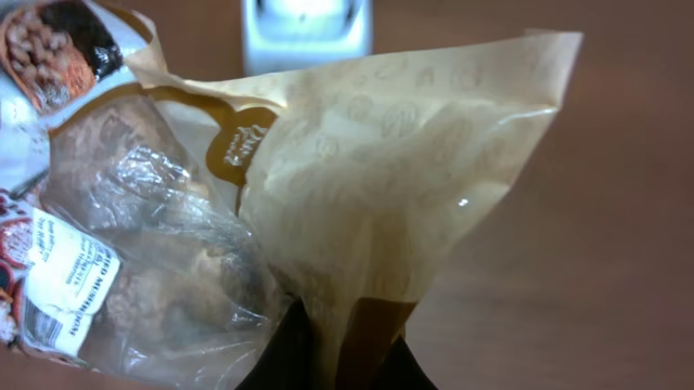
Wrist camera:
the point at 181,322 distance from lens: 0.119 meters
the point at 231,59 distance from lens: 0.323 meters
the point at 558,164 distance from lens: 0.313 meters
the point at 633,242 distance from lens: 0.293 meters
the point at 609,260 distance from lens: 0.286 meters
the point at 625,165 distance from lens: 0.317 meters
